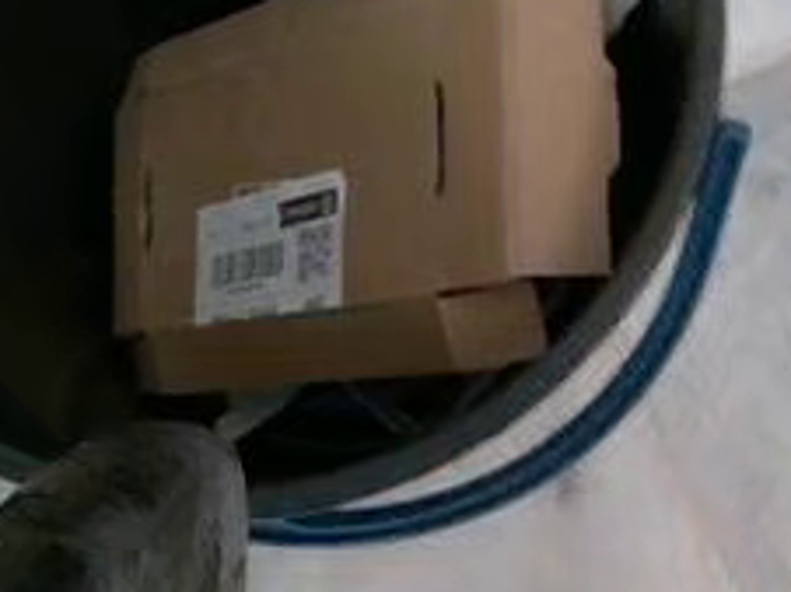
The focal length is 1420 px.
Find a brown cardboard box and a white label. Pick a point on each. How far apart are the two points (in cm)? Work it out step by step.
Brown cardboard box: pixel (362, 155), depth: about 50.3 cm
White label: pixel (271, 243), depth: about 54.2 cm
Difference in the image plane: about 4.8 cm
Depth difference = 54.2 - 50.3 = 3.9 cm
Total distance = sqrt(difference in the image plane^2 + depth difference^2) = sqrt(4.8^2 + 3.9^2) = 6.2 cm
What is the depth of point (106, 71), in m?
0.59
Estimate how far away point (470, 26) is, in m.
0.46
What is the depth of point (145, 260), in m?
0.59
